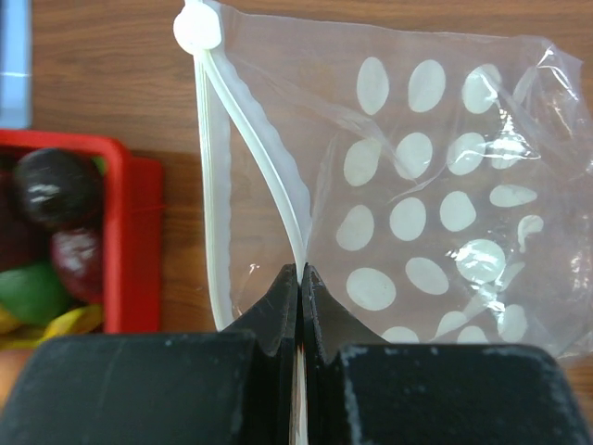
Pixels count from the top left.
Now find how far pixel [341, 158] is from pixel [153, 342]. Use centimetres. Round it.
27 centimetres.
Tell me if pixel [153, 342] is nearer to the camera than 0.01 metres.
No.
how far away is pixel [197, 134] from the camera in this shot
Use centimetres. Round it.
35 centimetres.
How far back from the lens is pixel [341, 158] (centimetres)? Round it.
30 centimetres.
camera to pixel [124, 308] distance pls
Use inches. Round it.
12 inches.
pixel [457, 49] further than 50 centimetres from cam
No.
